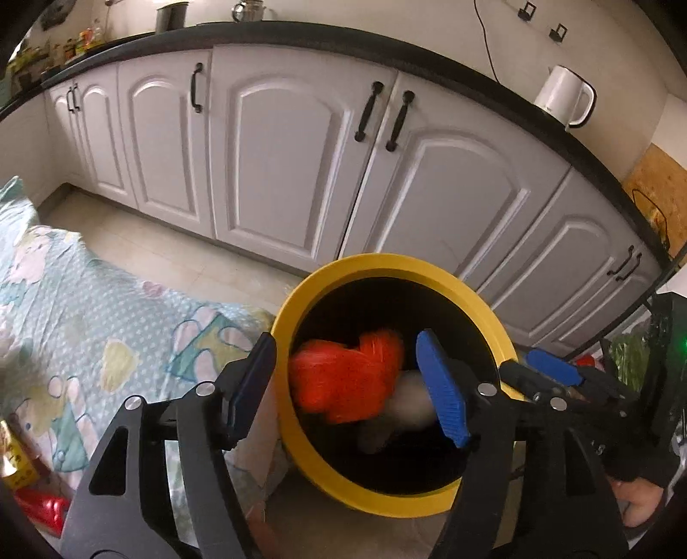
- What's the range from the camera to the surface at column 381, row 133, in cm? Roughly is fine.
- 45 centimetres
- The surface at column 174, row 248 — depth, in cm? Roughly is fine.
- 83 centimetres
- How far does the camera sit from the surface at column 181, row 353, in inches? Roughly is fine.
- 5 inches
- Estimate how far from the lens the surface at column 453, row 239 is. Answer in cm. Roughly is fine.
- 58 centimetres
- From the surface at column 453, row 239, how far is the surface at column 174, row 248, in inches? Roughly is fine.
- 36 inches
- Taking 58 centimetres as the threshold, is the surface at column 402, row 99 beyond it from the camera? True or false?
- false
